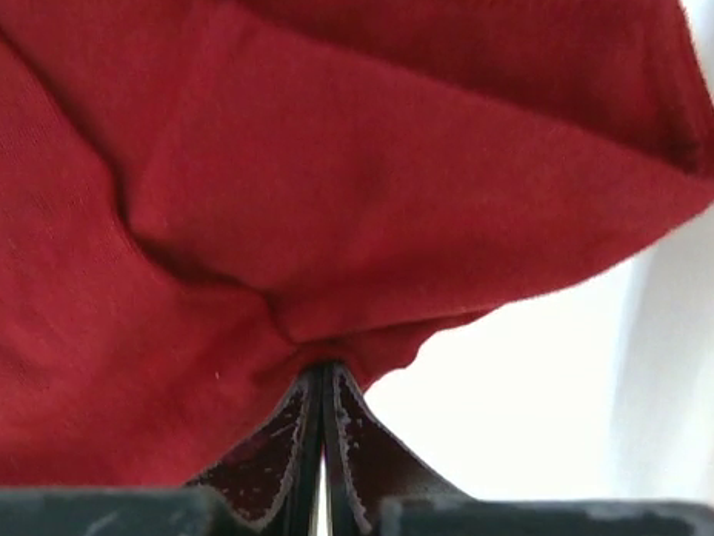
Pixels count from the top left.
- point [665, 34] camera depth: 5 inches
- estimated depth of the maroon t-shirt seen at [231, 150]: 5 inches
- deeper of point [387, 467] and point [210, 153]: Point [210, 153]
